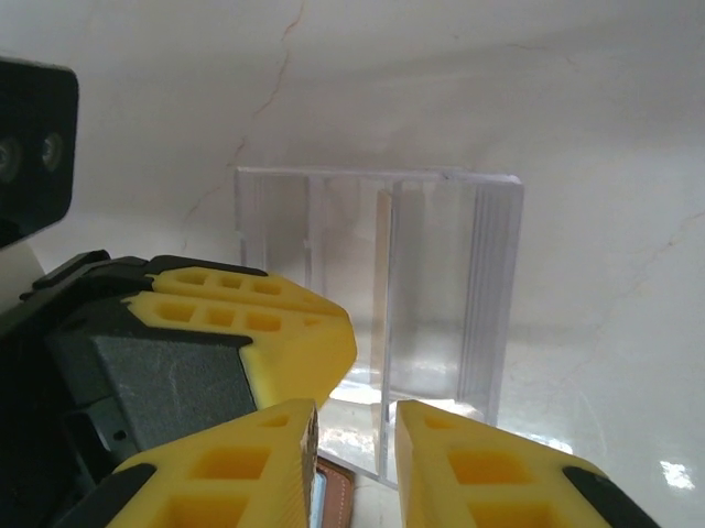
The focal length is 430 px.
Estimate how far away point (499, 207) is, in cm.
16.8
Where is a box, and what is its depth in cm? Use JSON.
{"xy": [441, 276], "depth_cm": 18.2}
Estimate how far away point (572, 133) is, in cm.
15.4
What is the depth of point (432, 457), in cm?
6.7
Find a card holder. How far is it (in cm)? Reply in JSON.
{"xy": [336, 496], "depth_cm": 22.1}
